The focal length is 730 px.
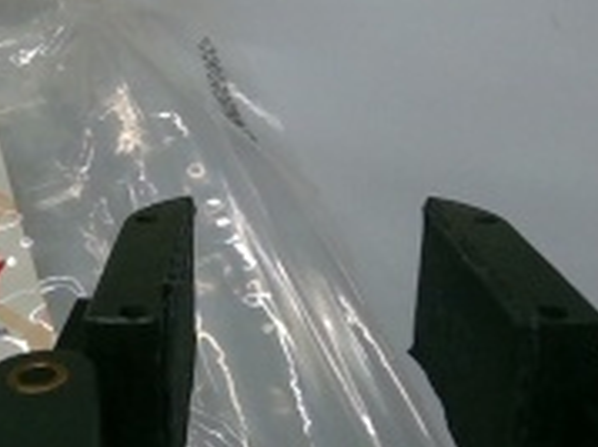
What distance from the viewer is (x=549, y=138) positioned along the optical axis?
0.698 ft

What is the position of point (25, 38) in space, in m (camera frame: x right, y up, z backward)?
(-0.088, 0.060, -0.225)

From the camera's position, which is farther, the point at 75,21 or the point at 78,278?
the point at 75,21

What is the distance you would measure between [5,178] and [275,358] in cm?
7.7

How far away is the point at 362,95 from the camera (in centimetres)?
21.9

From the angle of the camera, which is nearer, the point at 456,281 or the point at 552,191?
the point at 456,281

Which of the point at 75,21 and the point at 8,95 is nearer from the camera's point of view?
the point at 8,95

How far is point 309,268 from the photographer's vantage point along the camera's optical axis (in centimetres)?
18.0

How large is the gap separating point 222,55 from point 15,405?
0.579 ft

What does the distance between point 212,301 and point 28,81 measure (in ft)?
0.317

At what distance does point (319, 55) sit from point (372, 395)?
0.371 ft

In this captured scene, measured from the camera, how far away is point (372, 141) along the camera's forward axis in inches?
8.16

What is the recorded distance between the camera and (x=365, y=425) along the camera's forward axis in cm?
15.7

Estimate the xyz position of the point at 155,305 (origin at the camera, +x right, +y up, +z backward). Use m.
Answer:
(-0.015, -0.008, -0.075)

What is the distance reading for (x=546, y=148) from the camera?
8.27 inches

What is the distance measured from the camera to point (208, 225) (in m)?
0.186

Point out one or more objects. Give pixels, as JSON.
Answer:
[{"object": "bag", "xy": [208, 248]}]

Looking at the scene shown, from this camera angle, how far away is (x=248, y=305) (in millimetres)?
173
